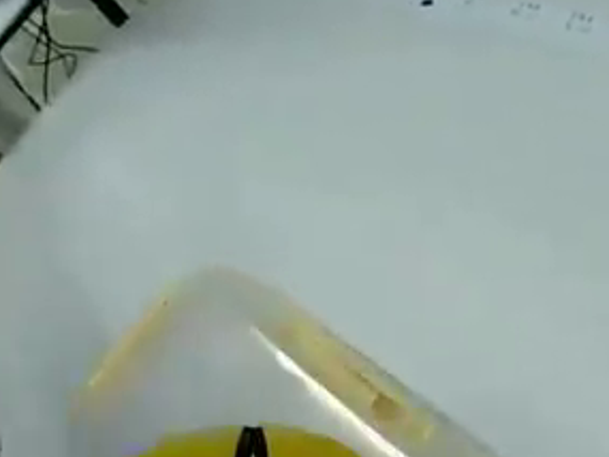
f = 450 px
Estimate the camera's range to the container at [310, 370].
Approximately 0.215 metres.
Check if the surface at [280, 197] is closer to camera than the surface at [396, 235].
No.
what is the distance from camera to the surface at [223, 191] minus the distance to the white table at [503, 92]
0.058 metres farther.
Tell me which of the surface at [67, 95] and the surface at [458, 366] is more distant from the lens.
I'd go with the surface at [67, 95].
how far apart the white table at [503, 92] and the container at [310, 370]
0.195 metres
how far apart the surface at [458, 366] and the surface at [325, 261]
~0.092 metres
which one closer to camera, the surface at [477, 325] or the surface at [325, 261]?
The surface at [477, 325] is in front.
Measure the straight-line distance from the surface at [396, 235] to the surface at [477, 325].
Approximately 0.066 metres.
